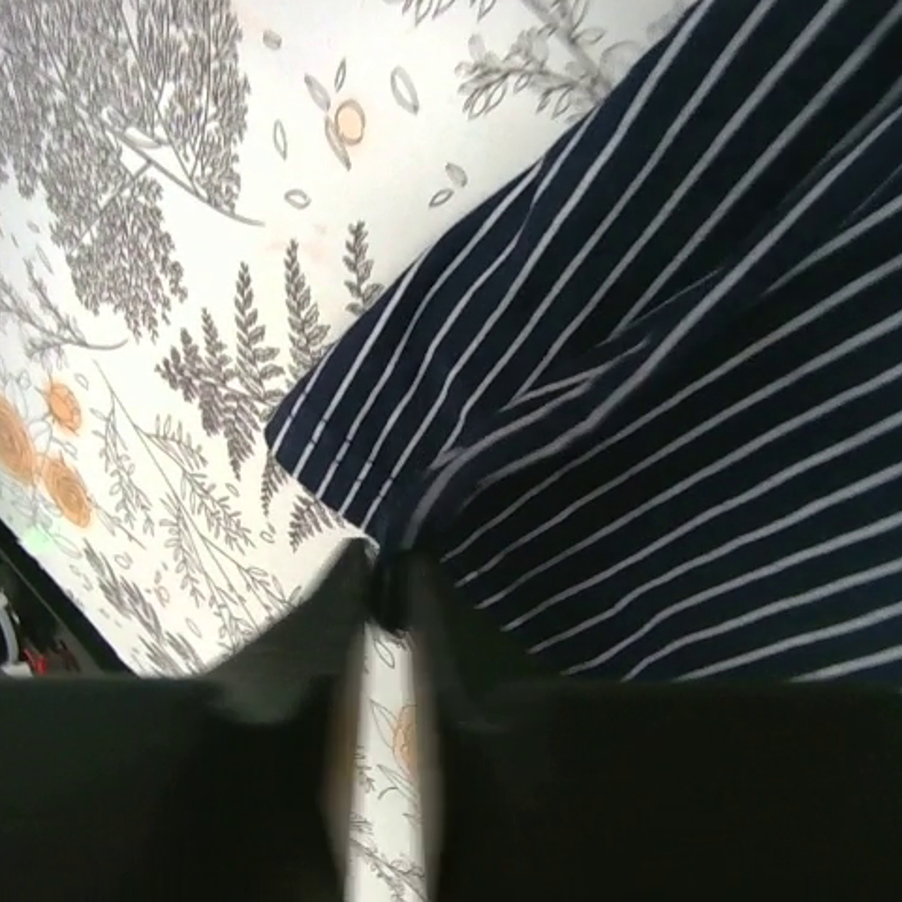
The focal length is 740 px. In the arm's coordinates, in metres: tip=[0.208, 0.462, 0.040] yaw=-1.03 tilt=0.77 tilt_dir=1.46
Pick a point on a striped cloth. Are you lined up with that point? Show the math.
Striped cloth: at (677, 399)
Spot straight below the gripper: (432, 523)
Offset right in the picture ≈ 0.048 m
Offset up in the picture ≈ 0.040 m
Picture right, in the arm's axes = (cos(yaw), sin(yaw)) = (cos(-1.03), sin(-1.03)) = (0.515, -0.857)
Picture up, in the arm's axes = (-sin(yaw), cos(yaw)) = (0.857, 0.515)
Move = offset right * picture right + offset up * picture up = 0.048 * (0.515, -0.857) + 0.040 * (0.857, 0.515) = (0.059, -0.021) m
Goal = tip + move = (0.208, 0.462) + (0.059, -0.021) = (0.267, 0.441) m
Distance to move = sqrt(0.059^2 + (-0.021)^2) = 0.063 m
Lined up (within 0.02 m)? 0.063 >= 0.02, so no
